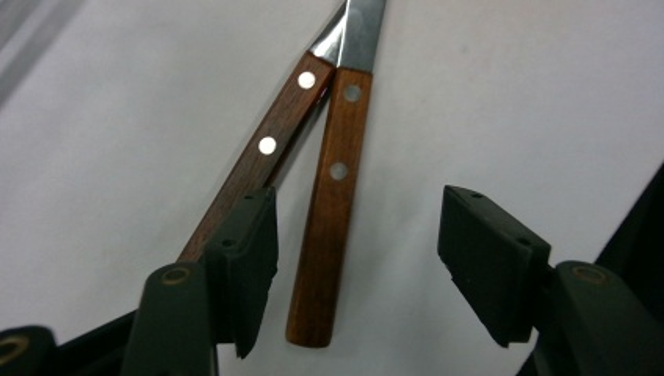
The object referred to as the brown riveted wooden handle seen at (328, 221) is roughly 9.6 cm long.
From the image, the width of the brown riveted wooden handle seen at (328, 221) is estimated at 1.4 cm.
The range from the camera to the brown riveted wooden handle seen at (328, 221) is 11.8 cm.
